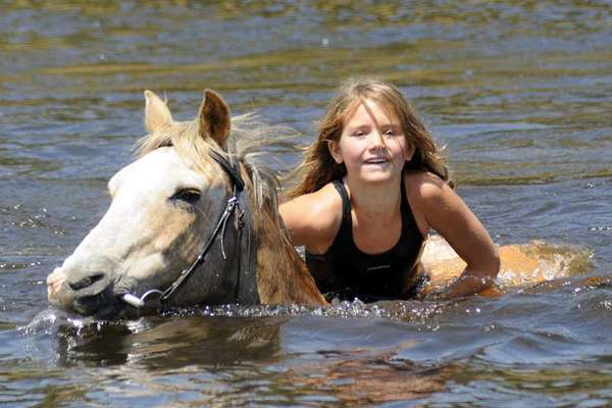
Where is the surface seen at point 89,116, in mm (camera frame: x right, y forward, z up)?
(-2303, 27859, 927)

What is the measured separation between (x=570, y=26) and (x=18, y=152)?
1449 centimetres

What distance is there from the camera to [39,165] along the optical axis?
23.3 m

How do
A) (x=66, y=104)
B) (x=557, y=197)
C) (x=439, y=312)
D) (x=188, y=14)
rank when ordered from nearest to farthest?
(x=439, y=312) → (x=557, y=197) → (x=66, y=104) → (x=188, y=14)

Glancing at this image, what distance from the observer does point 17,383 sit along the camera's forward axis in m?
10.7

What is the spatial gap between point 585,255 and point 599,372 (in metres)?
5.33

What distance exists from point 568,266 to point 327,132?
2.68m

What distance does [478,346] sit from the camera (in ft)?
37.4

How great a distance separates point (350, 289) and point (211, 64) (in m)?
20.8

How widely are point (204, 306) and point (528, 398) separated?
210cm

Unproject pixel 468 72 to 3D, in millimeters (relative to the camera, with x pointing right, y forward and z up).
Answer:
(1978, 31875, 1594)

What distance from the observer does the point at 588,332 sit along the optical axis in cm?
1188

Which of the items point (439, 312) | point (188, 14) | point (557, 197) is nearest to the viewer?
point (439, 312)

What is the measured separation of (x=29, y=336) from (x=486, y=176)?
31.8 feet

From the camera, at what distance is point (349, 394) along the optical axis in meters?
9.89

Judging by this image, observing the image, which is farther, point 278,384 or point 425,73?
point 425,73

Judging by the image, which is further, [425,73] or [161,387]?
[425,73]

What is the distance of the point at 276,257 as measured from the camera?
451 inches

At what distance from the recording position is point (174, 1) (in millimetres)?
41719

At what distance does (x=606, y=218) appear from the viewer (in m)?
18.3

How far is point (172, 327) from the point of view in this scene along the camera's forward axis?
11.9m

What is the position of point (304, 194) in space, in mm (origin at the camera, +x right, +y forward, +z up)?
(-8, 13555, 50)

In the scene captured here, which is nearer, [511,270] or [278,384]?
[278,384]
